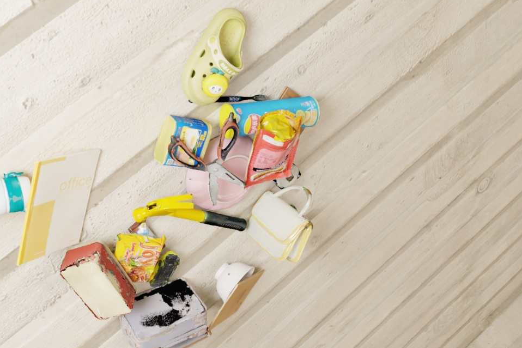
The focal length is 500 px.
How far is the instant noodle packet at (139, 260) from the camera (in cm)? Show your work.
Opposite edges: (113, 253), (161, 252)
Actual span ~ 10.0 cm
Span in the image = sqrt((161 - 113)**2 + (253 - 252)**2) = 48 px
Depth = focal length * actual span / span in the image = 500 * 10.0 / 48 = 104.2 cm
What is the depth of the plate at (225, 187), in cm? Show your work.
Opposite edges: (217, 137), (217, 210)
Actual span ~ 16.2 cm
Span in the image = 210 - 137 = 73 px
Depth = focal length * actual span / span in the image = 500 * 16.2 / 73 = 111.0 cm
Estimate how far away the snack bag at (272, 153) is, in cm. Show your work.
Opposite edges: (281, 109), (275, 182)
Actual span ~ 15.3 cm
Span in the image = sqrt((281 - 275)**2 + (182 - 109)**2) = 73 px
Depth = focal length * actual span / span in the image = 500 * 15.3 / 73 = 104.8 cm
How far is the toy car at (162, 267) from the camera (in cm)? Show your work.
Opposite edges: (174, 252), (153, 287)
Actual span ~ 9.3 cm
Span in the image = sqrt((174 - 153)**2 + (287 - 252)**2) = 41 px
Depth = focal length * actual span / span in the image = 500 * 9.3 / 41 = 113.4 cm
